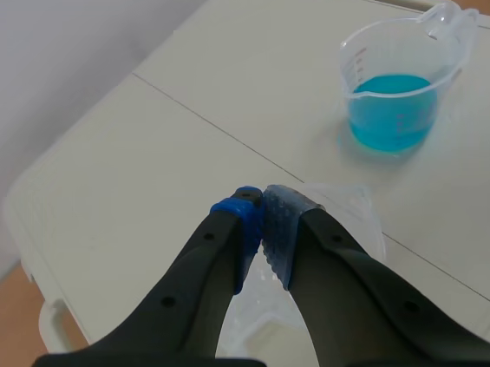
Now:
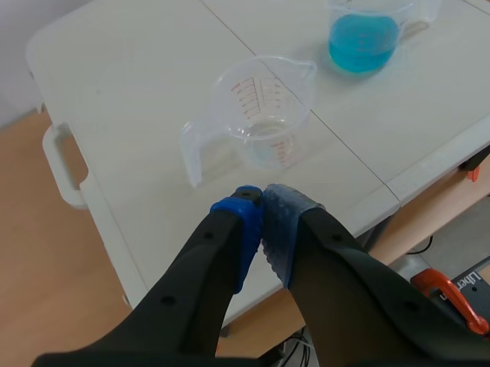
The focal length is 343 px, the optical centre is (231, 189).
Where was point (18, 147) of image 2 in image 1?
[23, 296]
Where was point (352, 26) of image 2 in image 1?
[384, 109]
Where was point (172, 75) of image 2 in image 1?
[171, 206]
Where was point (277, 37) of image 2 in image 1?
[283, 128]
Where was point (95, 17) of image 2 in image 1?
[72, 152]
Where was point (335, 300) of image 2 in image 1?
on the gripper
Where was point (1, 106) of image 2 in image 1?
out of view
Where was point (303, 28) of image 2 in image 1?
[310, 109]
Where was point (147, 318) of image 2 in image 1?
on the gripper
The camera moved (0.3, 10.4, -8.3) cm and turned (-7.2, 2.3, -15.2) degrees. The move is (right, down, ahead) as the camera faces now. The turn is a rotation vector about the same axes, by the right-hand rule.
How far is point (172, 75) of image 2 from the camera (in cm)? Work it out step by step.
Same point in image 1: (171, 206)
Lens distortion: small
Corrected for the turn = (171, 206) rotated by (7.2, -2.3, 15.2) degrees = (160, 145)
Disparity in y = 145 − 75 = 70 px
Pixels from centre = 145 − 189 = -44 px
Depth = (focal length × move down − pixels from centre × move ahead) / disparity = (343 × 10.4 − (-44) × (-8.3)) / 70 = (3567.2 − 365.2) / 70 = 3202 / 70 = 45.7 cm
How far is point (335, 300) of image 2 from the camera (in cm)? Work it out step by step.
Same point in image 1: it moves with the camera, so can't triangulate
Estimated depth ≈ 8.5 cm
